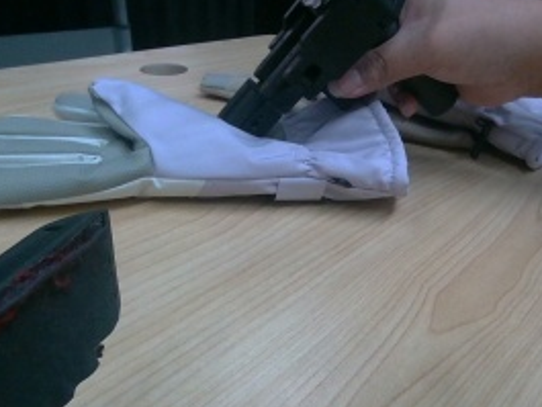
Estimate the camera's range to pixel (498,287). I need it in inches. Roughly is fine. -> 8in.
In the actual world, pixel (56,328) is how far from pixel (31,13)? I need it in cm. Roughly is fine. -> 150cm.
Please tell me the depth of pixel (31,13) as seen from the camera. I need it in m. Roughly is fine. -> 1.30m.
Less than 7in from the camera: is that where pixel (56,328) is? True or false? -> True.
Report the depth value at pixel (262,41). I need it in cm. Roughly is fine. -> 64cm.
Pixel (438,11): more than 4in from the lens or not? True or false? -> True.
